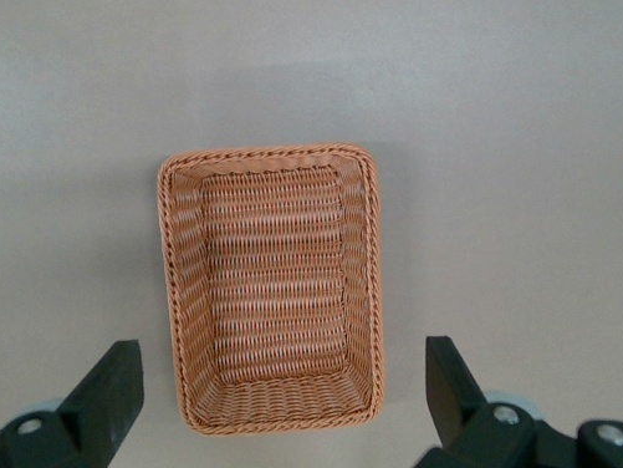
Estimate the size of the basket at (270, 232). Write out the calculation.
True span ~ 34.1 cm
Opposite edges: (265, 148), (281, 430)
Apparent span = sqrt((281 - 265)**2 + (430 - 148)**2) = 282 px
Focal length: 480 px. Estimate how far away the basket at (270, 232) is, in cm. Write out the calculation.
Depth = focal length * true span / apparent span = 480 * 34.1 / 282 = 58.0 cm
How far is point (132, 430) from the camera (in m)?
0.629
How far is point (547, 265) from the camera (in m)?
0.620
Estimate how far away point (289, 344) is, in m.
0.621
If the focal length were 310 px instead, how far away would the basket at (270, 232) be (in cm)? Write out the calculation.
Depth = focal length * true span / apparent span = 310 * 34.1 / 282 = 37.5 cm
